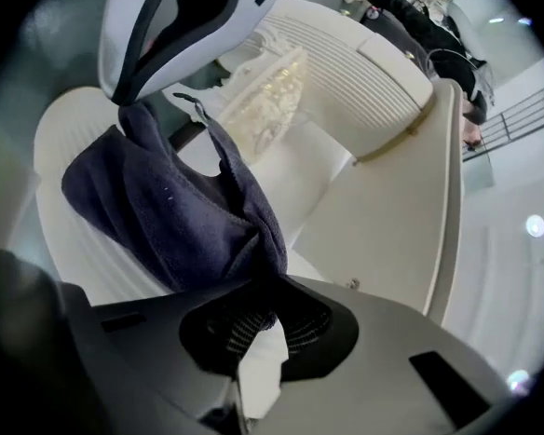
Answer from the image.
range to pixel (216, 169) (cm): 55.6
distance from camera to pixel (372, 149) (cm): 36.1
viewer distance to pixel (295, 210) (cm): 60.1
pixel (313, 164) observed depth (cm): 64.5
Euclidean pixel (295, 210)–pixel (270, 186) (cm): 14.8
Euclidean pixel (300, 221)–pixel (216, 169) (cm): 42.3
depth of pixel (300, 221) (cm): 59.8
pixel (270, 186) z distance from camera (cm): 59.1
